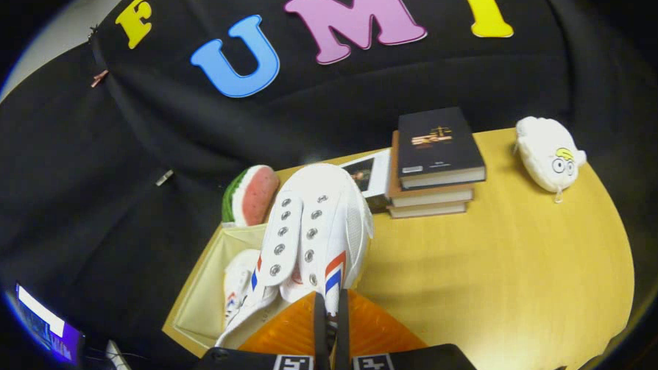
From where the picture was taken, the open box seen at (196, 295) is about 36.2 cm away.
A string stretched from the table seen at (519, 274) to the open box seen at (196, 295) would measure 58.3 cm.
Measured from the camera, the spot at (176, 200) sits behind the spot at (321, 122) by 30.0 cm.
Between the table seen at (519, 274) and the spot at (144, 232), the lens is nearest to the table seen at (519, 274).
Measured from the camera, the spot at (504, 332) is 22.0 cm away.
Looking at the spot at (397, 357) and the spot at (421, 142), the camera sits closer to the spot at (397, 357).
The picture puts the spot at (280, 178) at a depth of 87.9 cm.
